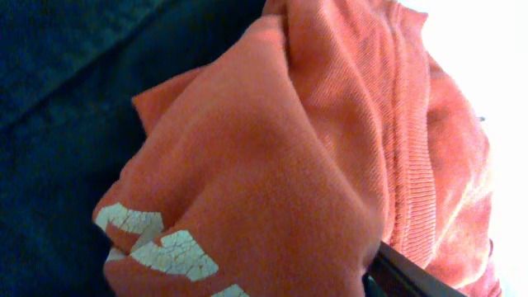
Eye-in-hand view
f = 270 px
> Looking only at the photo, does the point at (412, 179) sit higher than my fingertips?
Yes.
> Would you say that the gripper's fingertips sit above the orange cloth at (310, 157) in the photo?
No.
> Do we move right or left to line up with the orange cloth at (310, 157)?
Right.
